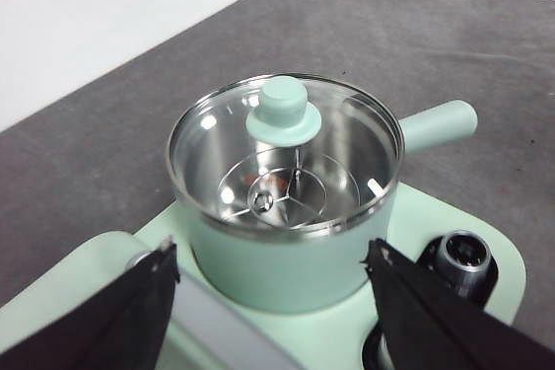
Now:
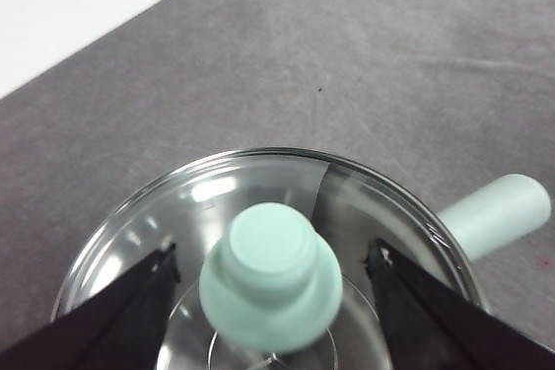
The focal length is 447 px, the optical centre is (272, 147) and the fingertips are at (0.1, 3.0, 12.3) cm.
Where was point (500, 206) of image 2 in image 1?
[441, 118]
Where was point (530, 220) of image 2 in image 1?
[462, 127]
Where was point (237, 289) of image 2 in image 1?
[266, 119]
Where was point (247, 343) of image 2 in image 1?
[270, 141]
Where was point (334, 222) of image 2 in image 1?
[334, 128]
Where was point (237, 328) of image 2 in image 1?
[265, 136]
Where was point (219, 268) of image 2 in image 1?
[257, 113]
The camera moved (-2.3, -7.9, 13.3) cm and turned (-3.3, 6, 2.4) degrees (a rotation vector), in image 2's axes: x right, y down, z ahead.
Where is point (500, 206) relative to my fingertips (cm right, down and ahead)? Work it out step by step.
Match in image 1: (441, 118)
Lens distortion: small
Corrected for the turn = (441, 118) rotated by (3.3, -6, -2.4) degrees = (388, 87)
Disparity in y = 87 - 206 = -119 px
Pixels from centre = 87 - 147 = -60 px
Depth = (focal length * move down - pixels from centre * move ahead) / disparity = (447 * (-7.9) - (-60) * 13.3) / (-119) = (-3531.3 - (-798)) / (-119) = -2733.3 / (-119) = 23.0 cm
Right of the camera = (x - centre x) * depth / focal length = (500 - 272) * 23.0 / 447 = 11.7 cm
Down from the camera = (y - centre y) * depth / focal length = (206 - 147) * 23.0 / 447 = 3.0 cm
Offset = (right, down, depth) - fingertips = (11.7, 3.0, 23.0) - (0.1, 3.0, 12.3) = (11.6, 0.0, 10.7) cm
Between the fingers? no
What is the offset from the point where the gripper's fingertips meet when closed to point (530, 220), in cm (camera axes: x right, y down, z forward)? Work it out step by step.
Match in image 1: (462, 127)
Lens distortion: small
Corrected for the turn = (462, 127) rotated by (3.3, -6, -2.4) degrees = (408, 96)
Disparity in y = 96 - 220 = -124 px
Pixels from centre = 96 - 147 = -51 px
Depth = (focal length * move down - pixels from centre * move ahead) / disparity = (447 * (-7.9) - (-51) * 13.3) / (-124) = (-3531.3 - (-678.3)) / (-124) = -2853 / (-124) = 23.0 cm
Right of the camera = (x - centre x) * depth / focal length = (530 - 272) * 23.0 / 447 = 13.3 cm
Down from the camera = (y - centre y) * depth / focal length = (220 - 147) * 23.0 / 447 = 3.8 cm
Offset = (right, down, depth) - fingertips = (13.3, 3.8, 23.0) - (0.1, 3.0, 12.3) = (13.2, 0.8, 10.7) cm
Between the fingers? no
